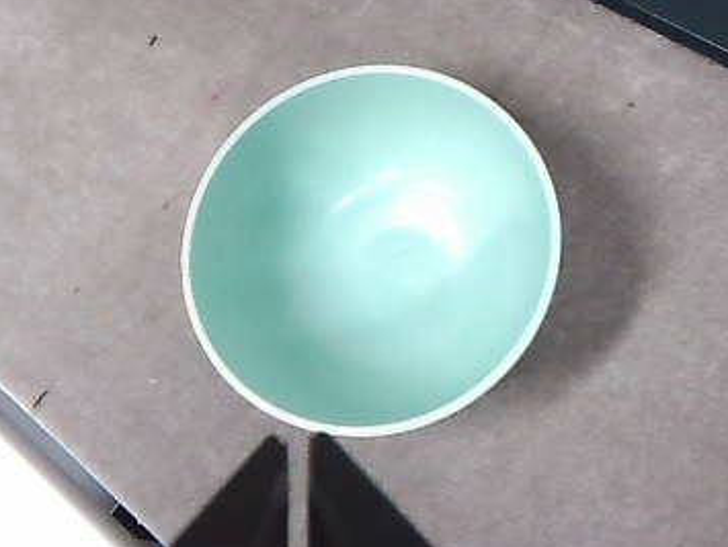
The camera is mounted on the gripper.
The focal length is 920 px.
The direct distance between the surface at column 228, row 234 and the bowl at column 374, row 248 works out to 5.7 centimeters.
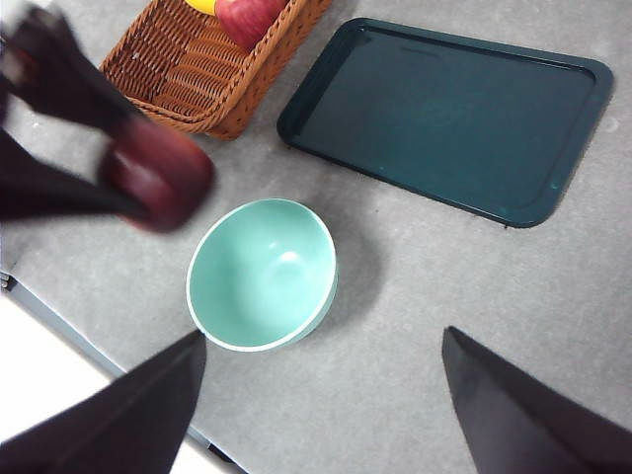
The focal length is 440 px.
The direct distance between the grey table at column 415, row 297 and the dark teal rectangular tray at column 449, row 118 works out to 16.5 centimeters.
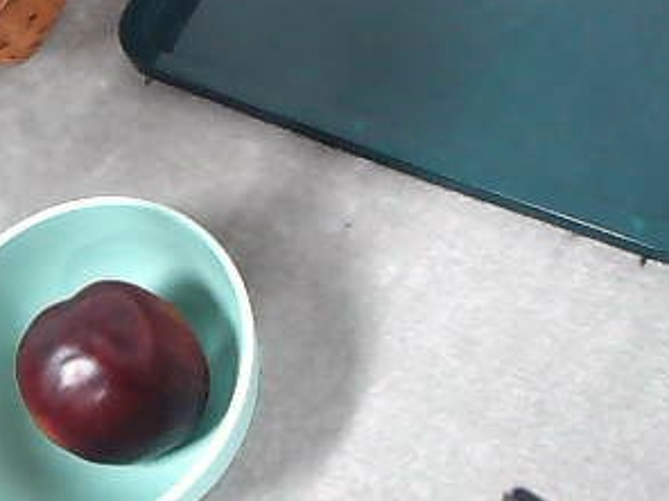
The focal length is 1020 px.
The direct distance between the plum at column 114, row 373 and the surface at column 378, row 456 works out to 9.8 centimeters.
